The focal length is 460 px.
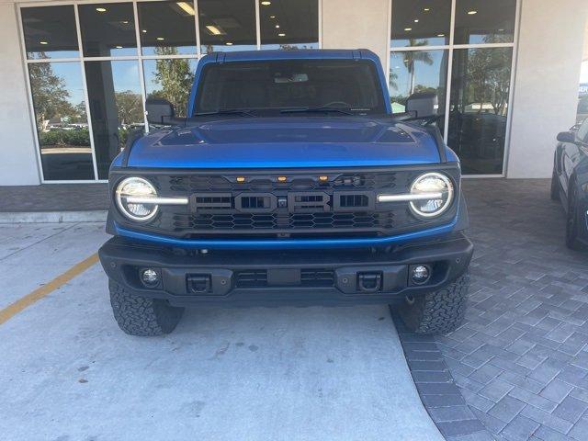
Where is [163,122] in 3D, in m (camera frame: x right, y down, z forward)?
(-1.00, -0.75, 3.54)

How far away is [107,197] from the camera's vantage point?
8125 millimetres

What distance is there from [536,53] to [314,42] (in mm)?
4266

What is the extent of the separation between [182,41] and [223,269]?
8.16 meters

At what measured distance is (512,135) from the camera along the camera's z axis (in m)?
9.26

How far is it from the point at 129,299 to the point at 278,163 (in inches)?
56.2

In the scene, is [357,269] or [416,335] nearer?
[357,269]

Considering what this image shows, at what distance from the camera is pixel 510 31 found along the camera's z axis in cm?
899

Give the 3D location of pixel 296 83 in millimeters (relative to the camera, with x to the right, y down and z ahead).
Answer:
(19, -1127, 3770)

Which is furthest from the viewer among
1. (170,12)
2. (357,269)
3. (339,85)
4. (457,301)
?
(170,12)

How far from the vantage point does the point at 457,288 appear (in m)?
2.97

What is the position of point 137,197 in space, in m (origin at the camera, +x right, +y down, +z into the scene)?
(-0.88, -0.13, 2.60)

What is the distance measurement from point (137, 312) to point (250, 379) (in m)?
0.92

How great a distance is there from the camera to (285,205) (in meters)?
2.50

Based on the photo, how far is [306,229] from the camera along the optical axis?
2.54m

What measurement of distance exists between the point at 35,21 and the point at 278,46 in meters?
4.96

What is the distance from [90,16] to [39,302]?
24.5ft

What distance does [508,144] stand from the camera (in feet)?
30.7

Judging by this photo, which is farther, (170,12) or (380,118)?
(170,12)

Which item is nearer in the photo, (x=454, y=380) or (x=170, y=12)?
(x=454, y=380)

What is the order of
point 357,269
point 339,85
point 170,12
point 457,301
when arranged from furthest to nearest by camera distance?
1. point 170,12
2. point 339,85
3. point 457,301
4. point 357,269

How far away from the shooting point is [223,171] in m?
2.48

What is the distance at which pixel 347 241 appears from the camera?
2543 mm
